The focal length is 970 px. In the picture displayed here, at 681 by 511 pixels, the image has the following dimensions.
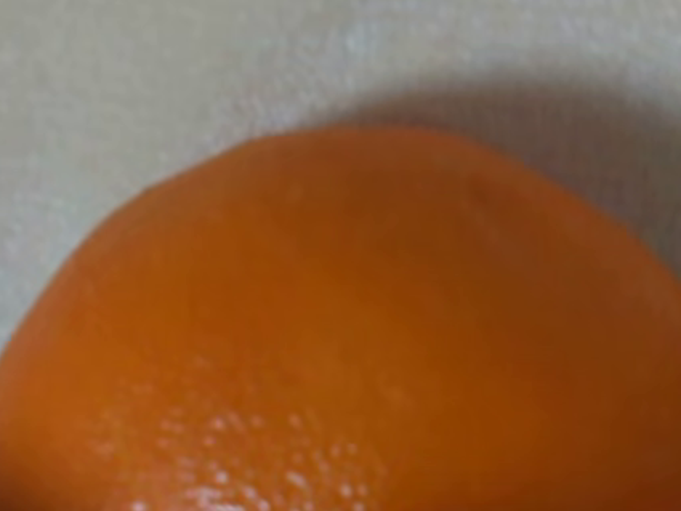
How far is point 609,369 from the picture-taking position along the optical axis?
75mm

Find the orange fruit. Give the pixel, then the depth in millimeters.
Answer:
[367, 375], 72 millimeters

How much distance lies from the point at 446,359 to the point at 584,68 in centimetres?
4.8

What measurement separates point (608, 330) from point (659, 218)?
1.63 inches

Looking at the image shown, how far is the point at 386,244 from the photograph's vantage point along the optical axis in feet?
0.246

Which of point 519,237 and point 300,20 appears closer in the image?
point 519,237

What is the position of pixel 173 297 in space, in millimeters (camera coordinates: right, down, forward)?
(-13, 3, 75)

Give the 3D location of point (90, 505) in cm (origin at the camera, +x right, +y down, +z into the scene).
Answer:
(-1.9, 1.9, 7.4)

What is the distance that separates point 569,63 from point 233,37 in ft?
0.123

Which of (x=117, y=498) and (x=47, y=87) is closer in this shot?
(x=117, y=498)

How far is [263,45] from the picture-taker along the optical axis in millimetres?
110

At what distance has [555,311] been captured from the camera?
0.075 meters

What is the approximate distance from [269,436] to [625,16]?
0.061 metres

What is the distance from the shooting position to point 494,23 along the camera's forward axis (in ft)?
0.345

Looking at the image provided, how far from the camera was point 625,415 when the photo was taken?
0.074 metres

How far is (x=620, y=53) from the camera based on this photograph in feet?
0.344

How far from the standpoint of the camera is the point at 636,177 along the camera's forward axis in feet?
0.365
